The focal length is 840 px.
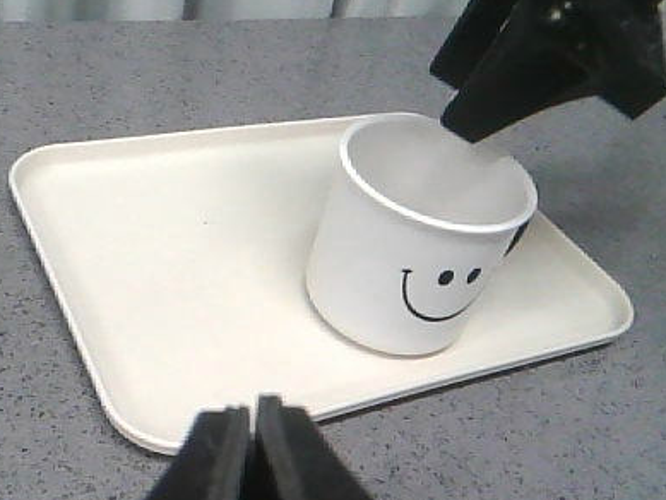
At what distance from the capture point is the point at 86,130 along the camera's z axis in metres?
0.504

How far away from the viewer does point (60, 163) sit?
0.464 metres

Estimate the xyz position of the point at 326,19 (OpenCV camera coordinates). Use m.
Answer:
(-0.006, -0.194, 0.718)

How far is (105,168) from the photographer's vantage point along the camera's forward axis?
47.5 centimetres

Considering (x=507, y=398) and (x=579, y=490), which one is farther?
(x=507, y=398)

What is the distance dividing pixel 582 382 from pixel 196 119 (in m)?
0.285

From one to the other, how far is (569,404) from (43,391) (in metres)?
0.251

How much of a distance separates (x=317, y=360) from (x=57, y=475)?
134mm

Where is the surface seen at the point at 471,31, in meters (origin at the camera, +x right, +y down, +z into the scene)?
(0.064, -0.101, 0.401)

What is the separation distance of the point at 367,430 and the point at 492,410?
0.223 feet

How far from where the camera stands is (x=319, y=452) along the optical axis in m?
0.104

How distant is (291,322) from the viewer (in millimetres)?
415

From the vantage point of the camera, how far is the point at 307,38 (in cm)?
68.2

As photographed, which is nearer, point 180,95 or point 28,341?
point 28,341

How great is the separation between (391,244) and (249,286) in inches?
3.66

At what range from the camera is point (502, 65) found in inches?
14.18

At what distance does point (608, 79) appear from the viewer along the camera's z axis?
1.089ft

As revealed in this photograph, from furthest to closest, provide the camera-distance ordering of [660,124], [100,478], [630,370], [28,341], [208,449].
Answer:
[660,124] → [630,370] → [28,341] → [100,478] → [208,449]

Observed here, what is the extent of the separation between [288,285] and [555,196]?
233 mm

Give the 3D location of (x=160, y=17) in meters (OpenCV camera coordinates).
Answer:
(-0.135, -0.181, 0.652)

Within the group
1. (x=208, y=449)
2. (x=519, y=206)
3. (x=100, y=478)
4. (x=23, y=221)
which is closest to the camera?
(x=208, y=449)

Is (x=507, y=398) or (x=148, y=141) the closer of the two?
(x=507, y=398)

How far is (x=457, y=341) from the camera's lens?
17.18 inches
